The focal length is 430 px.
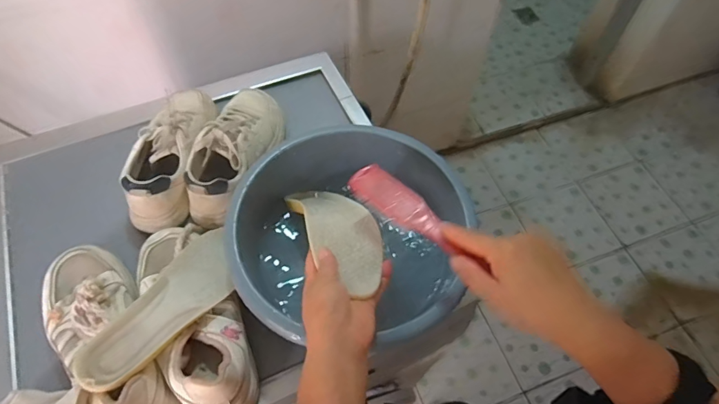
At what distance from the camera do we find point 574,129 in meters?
1.86

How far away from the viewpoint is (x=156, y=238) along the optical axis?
22.03 inches

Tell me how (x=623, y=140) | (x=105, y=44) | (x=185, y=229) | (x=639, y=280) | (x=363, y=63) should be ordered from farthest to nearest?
(x=623, y=140) > (x=639, y=280) > (x=363, y=63) > (x=105, y=44) > (x=185, y=229)

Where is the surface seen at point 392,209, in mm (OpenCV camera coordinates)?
(35, 8, 451)

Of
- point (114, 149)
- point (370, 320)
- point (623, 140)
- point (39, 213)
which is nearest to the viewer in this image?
point (370, 320)

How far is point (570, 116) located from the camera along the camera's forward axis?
6.129 ft

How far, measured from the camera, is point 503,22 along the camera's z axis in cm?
216.2

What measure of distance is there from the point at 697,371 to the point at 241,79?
768 millimetres

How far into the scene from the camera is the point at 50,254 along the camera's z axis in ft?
2.10

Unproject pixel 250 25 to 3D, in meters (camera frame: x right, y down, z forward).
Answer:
(-0.261, -0.420, 1.029)

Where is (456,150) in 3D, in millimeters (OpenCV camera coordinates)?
(417, -221, 1855)

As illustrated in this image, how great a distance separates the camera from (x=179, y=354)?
46.7cm

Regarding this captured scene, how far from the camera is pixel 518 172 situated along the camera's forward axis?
1.81 meters

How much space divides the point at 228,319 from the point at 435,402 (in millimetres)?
977

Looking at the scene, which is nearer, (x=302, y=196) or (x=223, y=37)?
(x=302, y=196)

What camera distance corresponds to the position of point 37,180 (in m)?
0.69

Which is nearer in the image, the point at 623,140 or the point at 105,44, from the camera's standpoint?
the point at 105,44

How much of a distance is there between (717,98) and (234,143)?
2.31 metres

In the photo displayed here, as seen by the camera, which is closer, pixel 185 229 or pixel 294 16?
pixel 185 229

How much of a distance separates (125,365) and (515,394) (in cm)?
116.1

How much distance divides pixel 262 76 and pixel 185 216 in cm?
32.5

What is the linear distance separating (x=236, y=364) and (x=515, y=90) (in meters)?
1.87

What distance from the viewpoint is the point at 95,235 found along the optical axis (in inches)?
28.51
